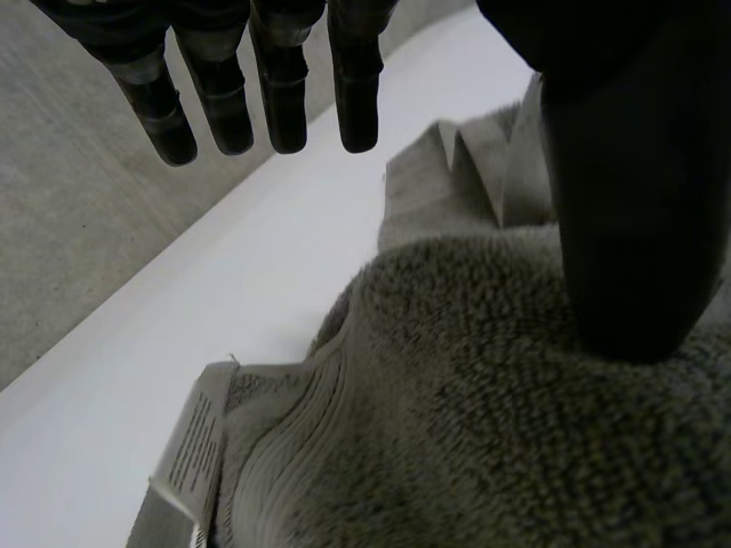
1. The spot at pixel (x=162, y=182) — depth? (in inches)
Approximately 24.8 in
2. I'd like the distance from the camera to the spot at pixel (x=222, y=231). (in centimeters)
Approximately 53.6 cm
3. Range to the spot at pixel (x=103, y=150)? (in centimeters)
Approximately 57.8 cm
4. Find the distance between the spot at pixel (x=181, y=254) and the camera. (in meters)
Approximately 0.561 m
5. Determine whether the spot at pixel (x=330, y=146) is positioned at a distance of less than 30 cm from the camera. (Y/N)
N
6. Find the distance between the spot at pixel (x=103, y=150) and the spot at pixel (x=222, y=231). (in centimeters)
Approximately 20.7 cm
